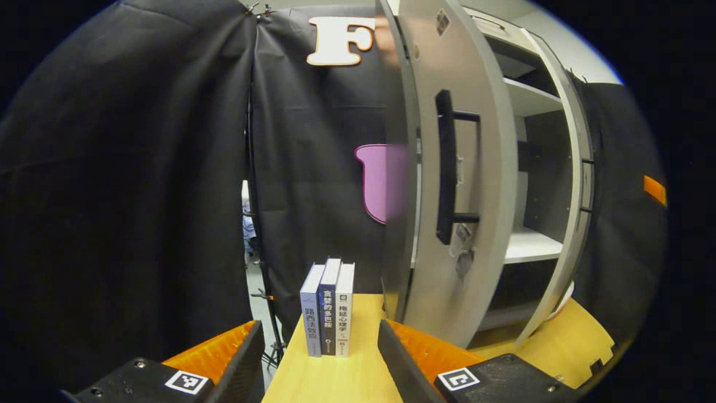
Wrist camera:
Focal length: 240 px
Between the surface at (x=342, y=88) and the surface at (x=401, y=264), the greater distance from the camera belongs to the surface at (x=342, y=88).
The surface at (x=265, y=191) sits 72.6 centimeters from the camera.
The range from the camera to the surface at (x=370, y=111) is 72.2 centimeters.
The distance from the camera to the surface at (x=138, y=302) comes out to 29.7 centimeters.
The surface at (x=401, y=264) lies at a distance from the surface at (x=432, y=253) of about 12.4 centimeters.
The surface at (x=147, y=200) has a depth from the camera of 34.4 centimeters.
